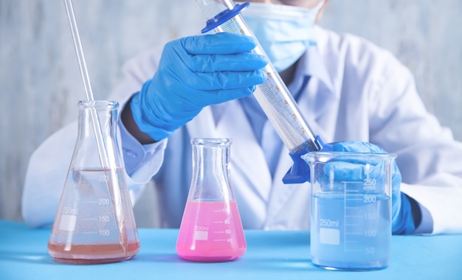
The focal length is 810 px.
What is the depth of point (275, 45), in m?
1.04
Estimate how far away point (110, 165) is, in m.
0.70
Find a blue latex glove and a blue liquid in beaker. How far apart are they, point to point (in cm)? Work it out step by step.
Blue latex glove: at (196, 79), depth ≈ 82.7 cm
Blue liquid in beaker: at (350, 231), depth ≈ 66.8 cm
Gap in the image plane ≈ 19.0 cm
Depth gap = 82.7 - 66.8 = 15.9 cm
Distance = sqrt(gap in the image plane^2 + depth gap^2) = sqrt(19.0^2 + 15.9^2) = 24.8 cm
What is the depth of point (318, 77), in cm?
114.9
